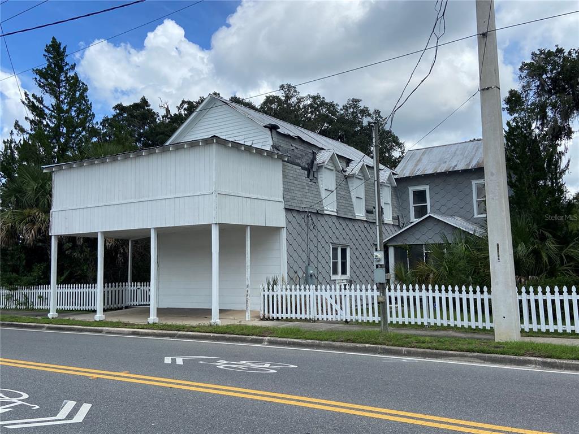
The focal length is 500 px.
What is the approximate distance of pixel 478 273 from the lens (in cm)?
1423

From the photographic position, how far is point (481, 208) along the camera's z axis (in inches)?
867

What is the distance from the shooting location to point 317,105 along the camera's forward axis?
4847 centimetres

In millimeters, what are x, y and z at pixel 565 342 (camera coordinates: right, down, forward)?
(5580, 2542, 10125)

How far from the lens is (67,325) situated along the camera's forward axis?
15133mm

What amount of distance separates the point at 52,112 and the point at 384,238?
2429 cm

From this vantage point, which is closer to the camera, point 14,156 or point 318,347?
point 318,347

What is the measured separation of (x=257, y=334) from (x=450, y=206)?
14.1 meters

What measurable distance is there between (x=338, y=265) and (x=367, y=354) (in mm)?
10349

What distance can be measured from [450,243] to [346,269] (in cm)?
564

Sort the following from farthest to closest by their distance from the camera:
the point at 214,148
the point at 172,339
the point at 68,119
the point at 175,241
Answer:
the point at 68,119 > the point at 175,241 > the point at 214,148 > the point at 172,339

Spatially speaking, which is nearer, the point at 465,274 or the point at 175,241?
the point at 465,274

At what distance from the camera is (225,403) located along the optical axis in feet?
19.6

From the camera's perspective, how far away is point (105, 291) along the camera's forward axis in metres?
19.4

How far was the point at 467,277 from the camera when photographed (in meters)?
14.2

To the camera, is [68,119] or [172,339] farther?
[68,119]

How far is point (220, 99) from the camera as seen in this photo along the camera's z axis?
1977 centimetres

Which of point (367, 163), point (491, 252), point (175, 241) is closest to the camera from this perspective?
point (491, 252)

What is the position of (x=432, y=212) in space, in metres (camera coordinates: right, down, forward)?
(6.76, -0.23, 23.62)

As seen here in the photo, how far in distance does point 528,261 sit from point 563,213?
173 centimetres

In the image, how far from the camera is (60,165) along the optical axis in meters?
17.9

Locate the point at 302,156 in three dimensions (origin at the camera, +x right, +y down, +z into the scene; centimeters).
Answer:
(49, -232, 1933)

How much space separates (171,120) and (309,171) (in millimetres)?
28717
